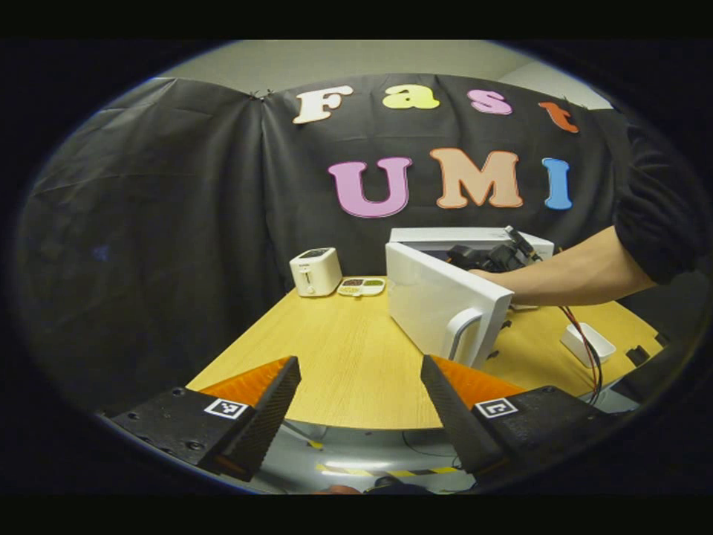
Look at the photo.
Input: How far is the spot at pixel 267,294 from where the picture was taken? Give it in mm. Digits only.
Output: 951
Input: I wonder if the spot at pixel 307,328 is further away from the camera than the spot at pixel 380,117.
Output: No
Input: What's the camera's distance to the spot at pixel 188,329? Give it in mm. Digits only.
Output: 610
Input: Need depth of the spot at pixel 193,400 from the camera. Give it in mm. Digits only.
Output: 64
Input: At what distance from the camera does the spot at pixel 396,132 appear? Give it in mm. Digits only.
Output: 743
